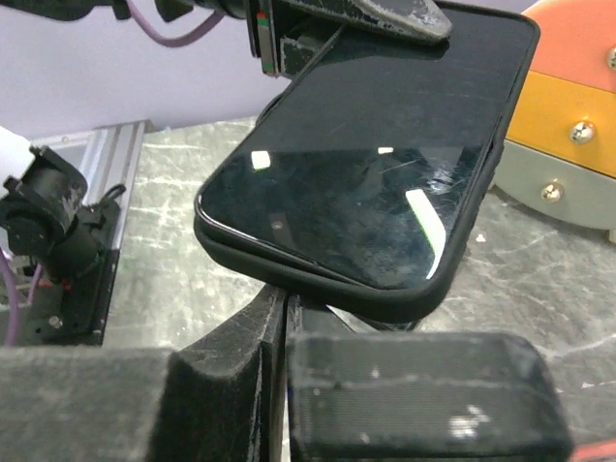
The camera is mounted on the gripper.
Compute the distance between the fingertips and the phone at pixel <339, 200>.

4.5 cm

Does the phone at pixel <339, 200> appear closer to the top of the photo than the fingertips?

yes

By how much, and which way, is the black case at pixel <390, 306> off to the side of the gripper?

right by 2.5 cm

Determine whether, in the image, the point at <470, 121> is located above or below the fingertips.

above

